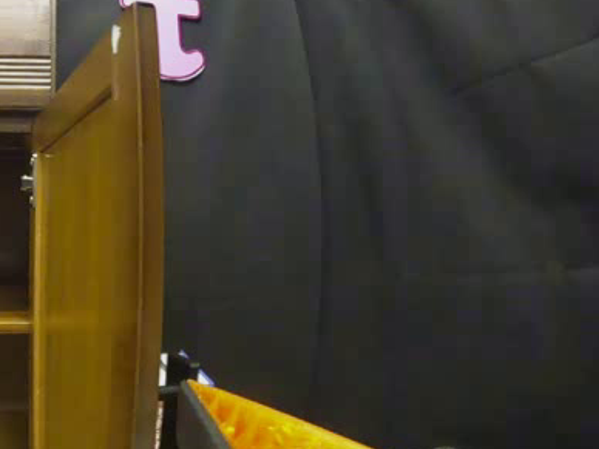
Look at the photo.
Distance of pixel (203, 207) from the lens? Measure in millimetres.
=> Depth: 1050mm.
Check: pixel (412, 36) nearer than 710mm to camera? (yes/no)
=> No
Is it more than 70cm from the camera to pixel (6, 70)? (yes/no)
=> No
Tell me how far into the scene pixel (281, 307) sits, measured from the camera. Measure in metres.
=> Somewhere near 1.129m.
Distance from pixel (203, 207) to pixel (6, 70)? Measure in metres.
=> Looks like 0.672m.
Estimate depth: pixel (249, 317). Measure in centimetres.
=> I'd estimate 109.6cm.
